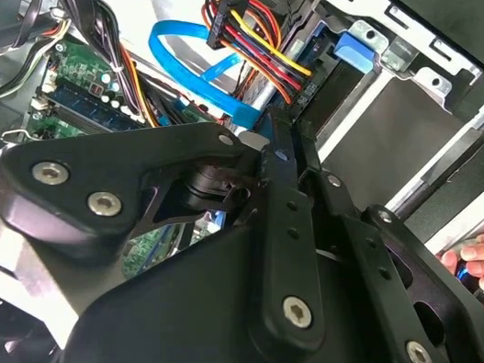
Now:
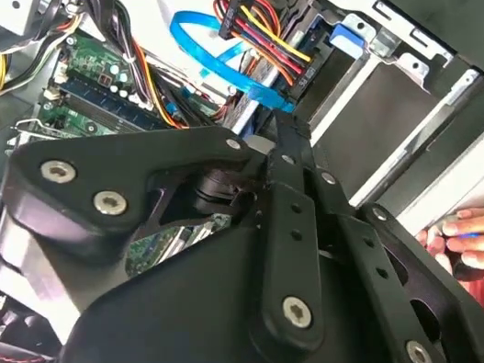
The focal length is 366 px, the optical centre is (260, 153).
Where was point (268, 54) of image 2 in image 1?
[263, 67]
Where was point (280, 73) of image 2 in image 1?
[276, 89]
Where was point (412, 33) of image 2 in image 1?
[433, 44]
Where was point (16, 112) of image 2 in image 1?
[5, 122]
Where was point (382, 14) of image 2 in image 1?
[396, 21]
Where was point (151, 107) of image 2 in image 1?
[143, 120]
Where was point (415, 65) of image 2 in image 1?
[435, 81]
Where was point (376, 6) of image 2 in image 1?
[389, 12]
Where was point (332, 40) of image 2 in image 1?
[338, 52]
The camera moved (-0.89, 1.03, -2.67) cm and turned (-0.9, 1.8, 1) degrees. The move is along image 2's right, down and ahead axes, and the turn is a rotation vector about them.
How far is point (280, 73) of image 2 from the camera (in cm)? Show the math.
Match in image 1: (276, 89)
Lens distortion: small
Corrected for the turn = (276, 89) rotated by (0.9, -1.8, -1) degrees = (263, 83)
Disparity in x = 263 - 280 = -17 px
Pixels from centre = 263 - 260 = 3 px
Depth = (focal length × move right - pixels from centre × move ahead) / disparity = (366 × (-0.89) - 3 × (-2.67)) / (-17) = (-325.74 - (-8.01)) / (-17) = -317.73 / (-17) = 18.7 cm
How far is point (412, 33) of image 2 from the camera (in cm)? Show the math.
Match in image 1: (433, 44)
Lens distortion: small
Corrected for the turn = (433, 44) rotated by (0.9, -1.8, -1) degrees = (418, 36)
Disparity in x = 418 - 412 = 6 px, too small to triangulate
Depth by eye ≈ 16.6 cm
